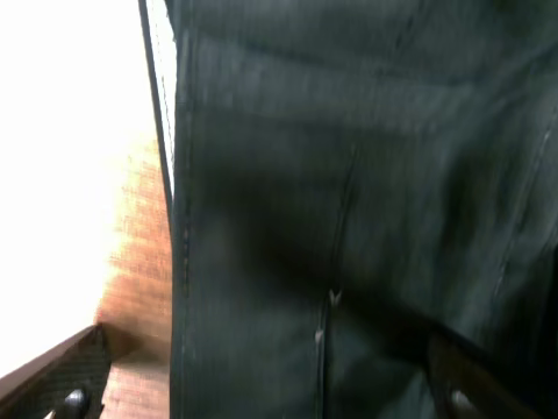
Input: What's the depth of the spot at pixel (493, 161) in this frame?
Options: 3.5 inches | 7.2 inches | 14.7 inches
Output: 3.5 inches
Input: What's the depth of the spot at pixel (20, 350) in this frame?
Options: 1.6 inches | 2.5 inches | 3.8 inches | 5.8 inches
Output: 3.8 inches
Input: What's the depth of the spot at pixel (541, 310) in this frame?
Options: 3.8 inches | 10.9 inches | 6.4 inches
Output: 3.8 inches
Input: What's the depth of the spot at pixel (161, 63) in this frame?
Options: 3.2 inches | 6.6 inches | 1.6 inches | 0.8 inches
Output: 3.2 inches
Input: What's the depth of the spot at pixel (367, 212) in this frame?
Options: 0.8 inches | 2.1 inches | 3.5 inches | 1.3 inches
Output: 3.5 inches
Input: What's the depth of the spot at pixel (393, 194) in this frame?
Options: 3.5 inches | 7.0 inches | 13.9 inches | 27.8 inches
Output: 3.5 inches
